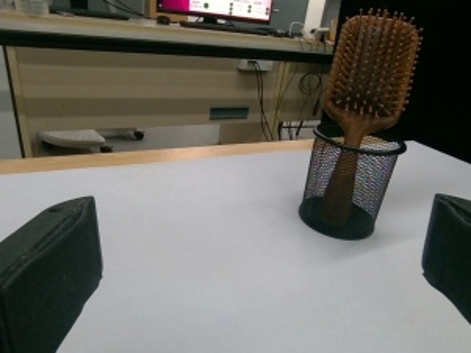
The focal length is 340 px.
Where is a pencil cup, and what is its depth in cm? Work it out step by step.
Pixel: (351, 171)
Edge pixels: (307, 175), (385, 191)
Apparent size = √((385 − 307)² + (191 − 175)²) = 80 px
Real size ≈ 7.6 cm
Depth = focal length × real size / apparent size = 340 × 7.6 / 80 = 32.3 cm
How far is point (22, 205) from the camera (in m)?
0.336
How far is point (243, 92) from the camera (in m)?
1.633
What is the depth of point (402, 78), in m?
0.337
